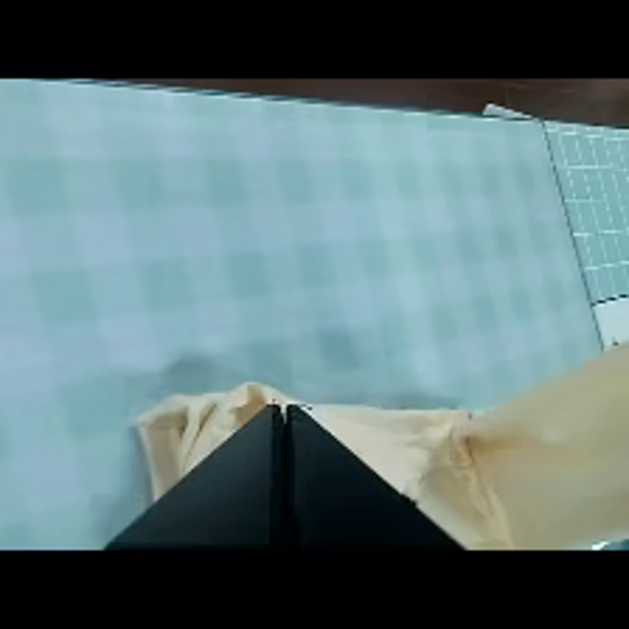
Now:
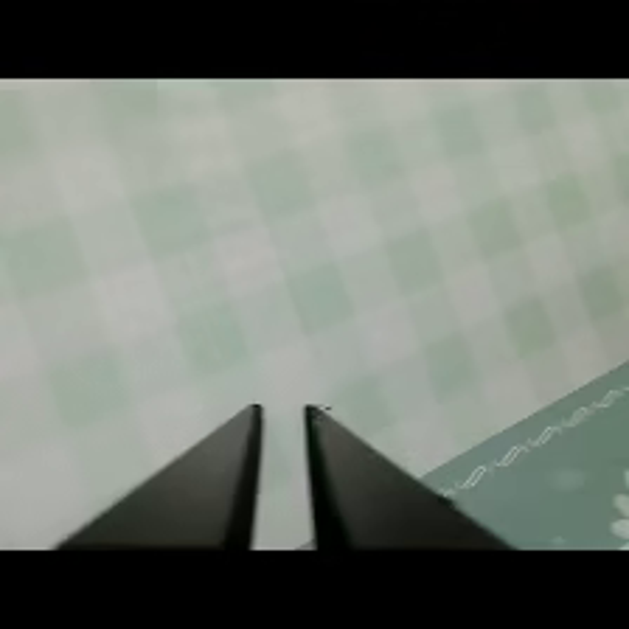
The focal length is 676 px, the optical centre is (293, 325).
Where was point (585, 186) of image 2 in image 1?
[356, 330]
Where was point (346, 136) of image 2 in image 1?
[134, 248]
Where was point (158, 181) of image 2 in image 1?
out of view
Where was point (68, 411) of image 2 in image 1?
out of view
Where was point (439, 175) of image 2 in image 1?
[221, 300]
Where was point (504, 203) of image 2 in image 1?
[278, 335]
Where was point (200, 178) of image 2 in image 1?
out of view
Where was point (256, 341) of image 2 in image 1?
out of view
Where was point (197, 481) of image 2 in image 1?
on the gripper
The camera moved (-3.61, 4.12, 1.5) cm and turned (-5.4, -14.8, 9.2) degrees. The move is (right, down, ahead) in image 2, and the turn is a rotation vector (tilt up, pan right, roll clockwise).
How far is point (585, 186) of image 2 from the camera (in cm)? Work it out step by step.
Match in image 1: (356, 330)
Lens distortion: small
With the camera's turn undone = (356, 330) rotated by (5.4, 14.8, -9.2) degrees = (535, 239)
Shift in y = 239 - 186 = 53 px
Pixels from centre = 239 - 325 = -86 px
Depth = (focal length · move down - pixels from centre · move ahead) / shift = (676 · 4.12 - (-86) · 1.5) / 53 = (2785.12 - (-129)) / 53 = 2914.12 / 53 = 55.0 cm
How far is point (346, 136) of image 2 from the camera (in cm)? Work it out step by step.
Match in image 1: (134, 248)
Lens distortion: small
With the camera's turn undone = (134, 248) rotated by (5.4, 14.8, -9.2) degrees = (295, 198)
Shift in y = 198 - 136 = 62 px
Pixels from centre = 198 - 325 = -127 px
Depth = (focal length · move down - pixels from centre · move ahead) / shift = (676 · 4.12 - (-127) · 1.5) / 62 = (2785.12 - (-190.5)) / 62 = 2975.62 / 62 = 48.0 cm
